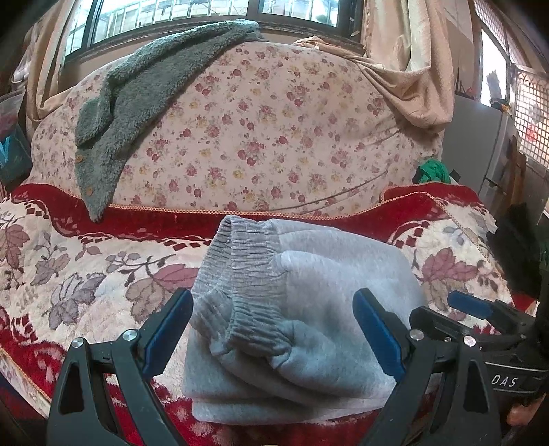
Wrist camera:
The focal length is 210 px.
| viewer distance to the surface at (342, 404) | 11.8 centimetres |
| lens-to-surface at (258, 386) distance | 12.6 centimetres |
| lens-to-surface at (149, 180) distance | 46.3 centimetres |
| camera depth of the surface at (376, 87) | 50.2 centimetres |
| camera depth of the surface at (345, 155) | 56.6 centimetres |
